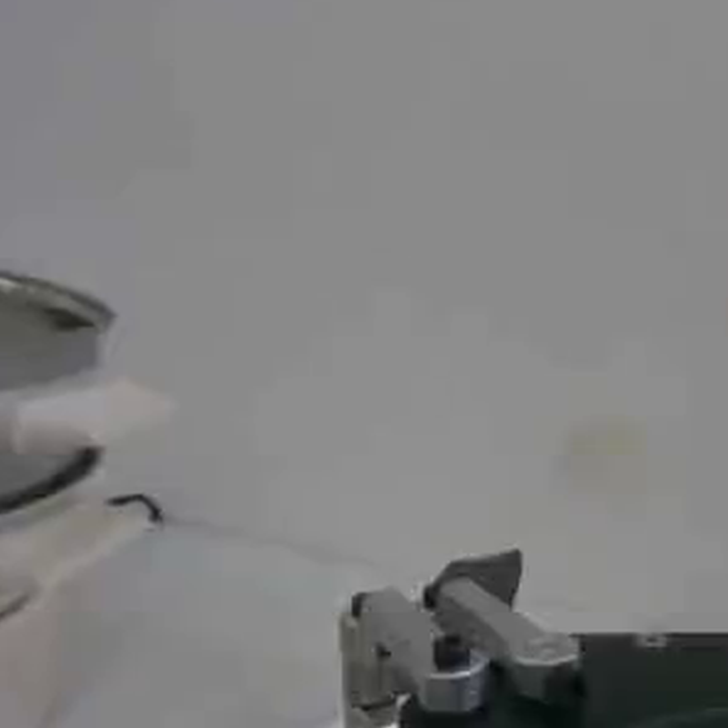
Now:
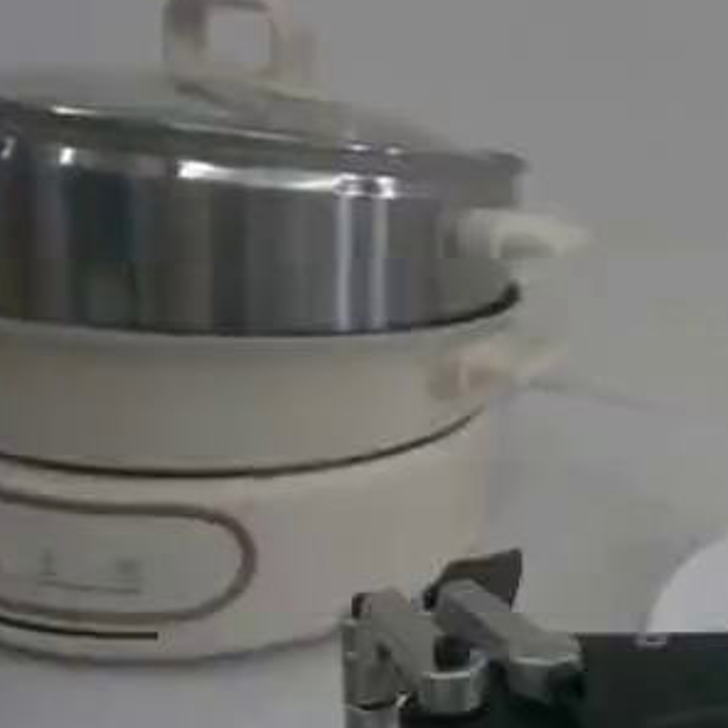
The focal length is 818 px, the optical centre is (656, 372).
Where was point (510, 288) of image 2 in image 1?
[70, 466]
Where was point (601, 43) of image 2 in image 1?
[276, 175]
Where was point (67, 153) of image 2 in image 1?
out of view
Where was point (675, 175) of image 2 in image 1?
[350, 315]
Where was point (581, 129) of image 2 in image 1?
[251, 260]
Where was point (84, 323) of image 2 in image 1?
out of view
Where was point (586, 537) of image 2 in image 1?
out of view
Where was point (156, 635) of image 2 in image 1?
out of view
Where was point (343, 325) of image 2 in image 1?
out of view
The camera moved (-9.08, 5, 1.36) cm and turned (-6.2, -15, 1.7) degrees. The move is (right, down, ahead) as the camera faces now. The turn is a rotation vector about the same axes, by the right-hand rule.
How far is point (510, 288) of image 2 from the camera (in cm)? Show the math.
Same point in image 1: (70, 466)
Lens distortion: too large to triangulate
Estimated depth: about 42.9 cm
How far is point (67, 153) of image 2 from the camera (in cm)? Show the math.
Same point in image 1: out of view, so can't triangulate
Estimated depth: about 27.1 cm
